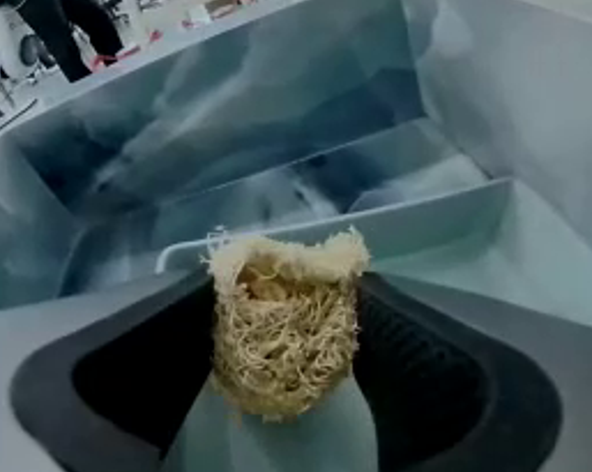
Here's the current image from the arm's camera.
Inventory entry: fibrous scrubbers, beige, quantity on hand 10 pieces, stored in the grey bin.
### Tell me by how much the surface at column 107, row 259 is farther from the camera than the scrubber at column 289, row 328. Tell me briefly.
6.9 in, approximately.

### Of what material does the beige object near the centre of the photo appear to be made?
It appears to be made of coarse, tangled natural fibres, resembling loofah.

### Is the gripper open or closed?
Closed around an object

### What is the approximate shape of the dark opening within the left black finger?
The opening is roughly triangular with rounded corners.

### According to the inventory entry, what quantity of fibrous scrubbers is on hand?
10 pieces

